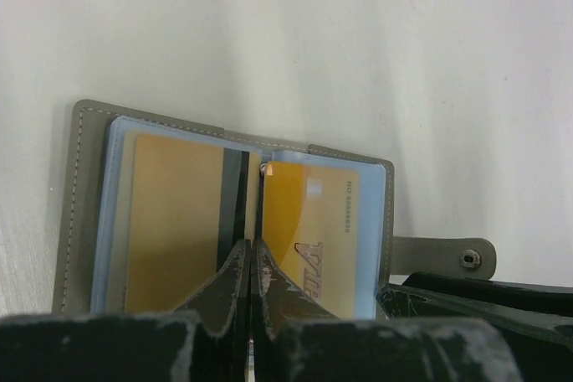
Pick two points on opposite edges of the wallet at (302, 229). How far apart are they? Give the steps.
Actual size ≈ 18.4 cm
Edges: (64, 205), (493, 249)
Size in pixels = √((493 - 64)² + (249 - 205)²) = 431 px
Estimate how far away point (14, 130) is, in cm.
12.2
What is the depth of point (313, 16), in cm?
18.2
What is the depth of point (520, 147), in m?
0.266
